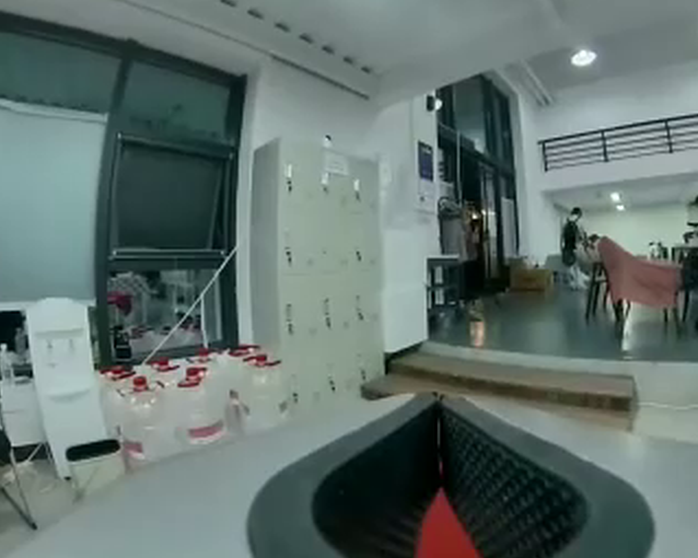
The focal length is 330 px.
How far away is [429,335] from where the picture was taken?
3133mm

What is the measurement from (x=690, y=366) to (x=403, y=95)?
3.213 metres

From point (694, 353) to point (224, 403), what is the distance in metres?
2.941

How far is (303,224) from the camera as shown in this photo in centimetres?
216.2

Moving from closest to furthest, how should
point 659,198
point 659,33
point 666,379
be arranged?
point 666,379
point 659,33
point 659,198

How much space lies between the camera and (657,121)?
13.211ft

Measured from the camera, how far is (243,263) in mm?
2464

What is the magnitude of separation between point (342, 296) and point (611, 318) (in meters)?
2.788

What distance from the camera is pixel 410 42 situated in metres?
2.354

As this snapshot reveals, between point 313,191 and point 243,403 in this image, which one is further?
point 313,191

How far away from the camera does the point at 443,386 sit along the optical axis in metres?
2.331

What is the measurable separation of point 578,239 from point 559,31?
14.176 ft

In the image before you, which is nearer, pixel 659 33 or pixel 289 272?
pixel 289 272

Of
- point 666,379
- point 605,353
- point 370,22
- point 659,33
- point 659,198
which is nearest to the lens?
point 666,379

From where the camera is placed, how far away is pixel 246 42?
2142 millimetres

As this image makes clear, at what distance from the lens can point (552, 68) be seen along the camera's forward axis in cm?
483.7

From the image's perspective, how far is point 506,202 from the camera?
586.5 centimetres

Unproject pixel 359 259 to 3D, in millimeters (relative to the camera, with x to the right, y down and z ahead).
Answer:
(78, -146, 2488)

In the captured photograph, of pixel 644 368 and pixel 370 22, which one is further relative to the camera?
pixel 370 22

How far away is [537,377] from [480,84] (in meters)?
5.759

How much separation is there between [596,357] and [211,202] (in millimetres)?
3047

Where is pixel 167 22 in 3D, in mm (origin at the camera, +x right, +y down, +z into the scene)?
(-1342, -1639, 1795)

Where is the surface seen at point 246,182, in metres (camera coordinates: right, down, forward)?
(-0.784, -0.695, 2.423)
